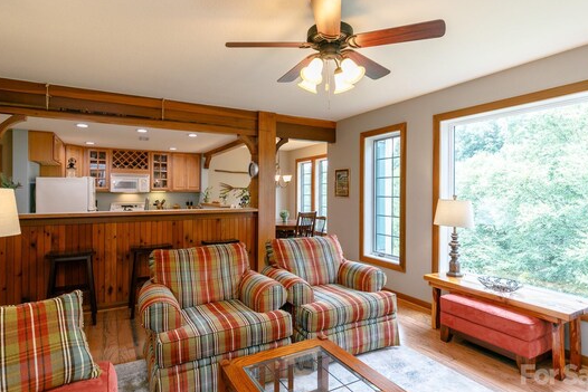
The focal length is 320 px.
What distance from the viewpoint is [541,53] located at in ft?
8.57

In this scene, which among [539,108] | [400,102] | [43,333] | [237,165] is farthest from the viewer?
[237,165]

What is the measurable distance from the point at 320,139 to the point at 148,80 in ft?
8.69

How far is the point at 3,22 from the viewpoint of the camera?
1.97m

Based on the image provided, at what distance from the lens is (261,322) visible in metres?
2.13

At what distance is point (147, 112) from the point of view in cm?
363

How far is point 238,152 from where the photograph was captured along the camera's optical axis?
25.9ft

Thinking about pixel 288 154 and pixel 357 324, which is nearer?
pixel 357 324

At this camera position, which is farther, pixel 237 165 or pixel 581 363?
pixel 237 165

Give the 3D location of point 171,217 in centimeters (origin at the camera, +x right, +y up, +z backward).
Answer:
(-149, -26, -385)

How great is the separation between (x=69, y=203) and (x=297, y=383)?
4828 mm

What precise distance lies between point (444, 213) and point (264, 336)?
200 centimetres

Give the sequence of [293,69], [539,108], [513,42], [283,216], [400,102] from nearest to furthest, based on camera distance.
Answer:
[293,69]
[513,42]
[539,108]
[400,102]
[283,216]

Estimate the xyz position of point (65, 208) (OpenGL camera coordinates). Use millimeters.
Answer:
(-3549, -188, -4841)

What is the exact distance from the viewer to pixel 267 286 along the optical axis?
2329 mm

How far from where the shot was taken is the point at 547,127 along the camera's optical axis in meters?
2.87

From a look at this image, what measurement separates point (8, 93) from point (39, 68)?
633 mm

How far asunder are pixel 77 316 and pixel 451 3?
261 cm

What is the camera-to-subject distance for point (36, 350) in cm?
135

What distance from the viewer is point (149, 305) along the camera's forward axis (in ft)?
6.18

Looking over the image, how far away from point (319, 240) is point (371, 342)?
3.26ft

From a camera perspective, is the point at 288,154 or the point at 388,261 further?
the point at 288,154

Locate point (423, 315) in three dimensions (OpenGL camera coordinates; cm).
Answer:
(138, -129, -358)
